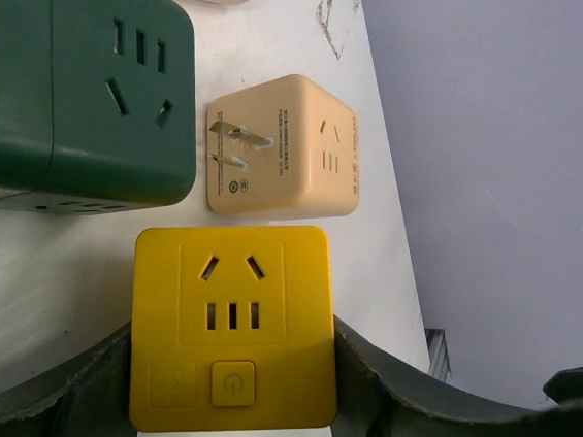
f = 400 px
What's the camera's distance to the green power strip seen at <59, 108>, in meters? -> 0.079
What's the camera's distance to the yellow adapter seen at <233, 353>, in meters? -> 0.110
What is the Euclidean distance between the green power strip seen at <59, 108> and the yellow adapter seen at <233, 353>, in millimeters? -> 72
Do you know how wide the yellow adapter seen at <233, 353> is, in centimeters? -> 5.5
